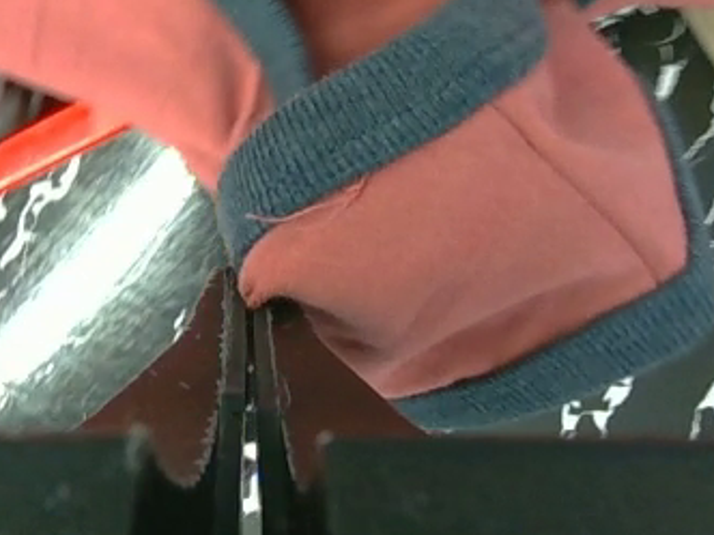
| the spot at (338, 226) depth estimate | 0.127 m. |
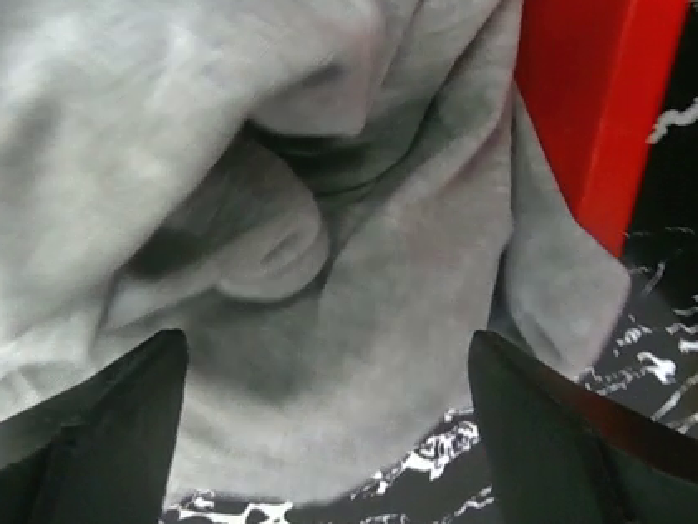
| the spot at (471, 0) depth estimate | 0.143 m. |
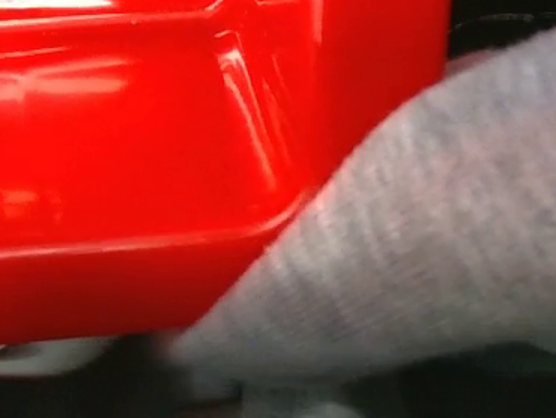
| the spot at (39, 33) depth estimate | 0.117 m. |
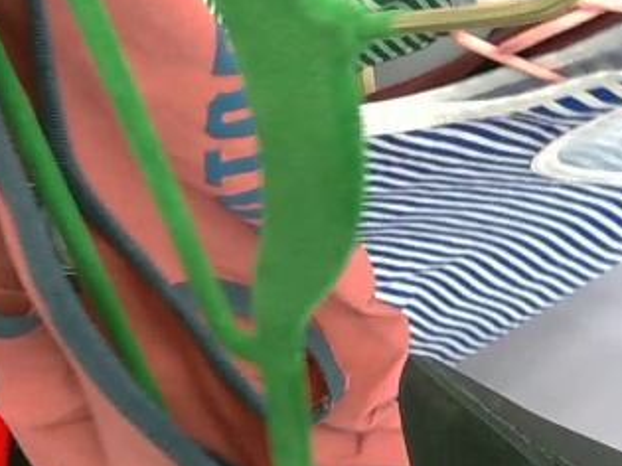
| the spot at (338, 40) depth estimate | 0.116 m. |
